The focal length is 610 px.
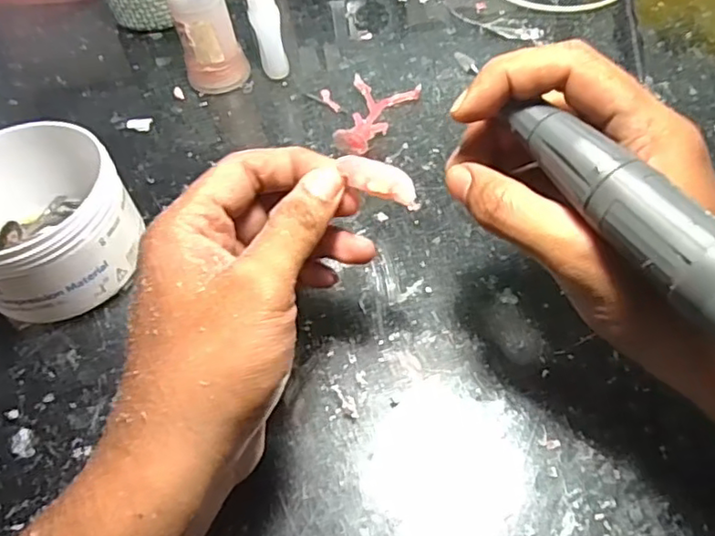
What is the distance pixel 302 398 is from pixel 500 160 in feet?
0.461

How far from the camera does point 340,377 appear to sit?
293 mm

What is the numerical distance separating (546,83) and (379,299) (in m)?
0.143

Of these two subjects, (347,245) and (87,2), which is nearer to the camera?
(347,245)

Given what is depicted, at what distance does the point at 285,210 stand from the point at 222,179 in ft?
0.101

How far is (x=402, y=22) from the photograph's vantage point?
1.549ft

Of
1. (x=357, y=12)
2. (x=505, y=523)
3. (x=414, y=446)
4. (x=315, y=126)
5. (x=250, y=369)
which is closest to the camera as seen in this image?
(x=250, y=369)

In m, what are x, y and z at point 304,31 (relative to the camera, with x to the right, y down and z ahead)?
(-0.040, -0.183, 0.478)

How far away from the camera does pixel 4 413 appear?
300 mm

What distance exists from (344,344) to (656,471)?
15.0 cm

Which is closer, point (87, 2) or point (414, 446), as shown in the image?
point (414, 446)

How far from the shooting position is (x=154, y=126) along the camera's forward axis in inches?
16.64

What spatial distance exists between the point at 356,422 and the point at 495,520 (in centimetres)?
7.3

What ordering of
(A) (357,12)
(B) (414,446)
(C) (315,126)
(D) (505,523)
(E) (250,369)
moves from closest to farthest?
(E) (250,369) → (D) (505,523) → (B) (414,446) → (C) (315,126) → (A) (357,12)

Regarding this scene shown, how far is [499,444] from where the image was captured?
0.886 feet

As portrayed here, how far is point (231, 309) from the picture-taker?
209 millimetres

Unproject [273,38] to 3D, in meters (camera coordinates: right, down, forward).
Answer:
(-0.057, -0.156, 0.422)

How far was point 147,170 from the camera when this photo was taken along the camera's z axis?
15.59 inches

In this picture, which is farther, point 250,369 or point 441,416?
point 441,416

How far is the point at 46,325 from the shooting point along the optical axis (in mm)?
330

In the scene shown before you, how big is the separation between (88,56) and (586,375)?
43.2cm

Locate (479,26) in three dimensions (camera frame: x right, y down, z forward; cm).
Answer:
(9.0, -17.8, 45.1)

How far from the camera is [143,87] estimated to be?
0.451 meters
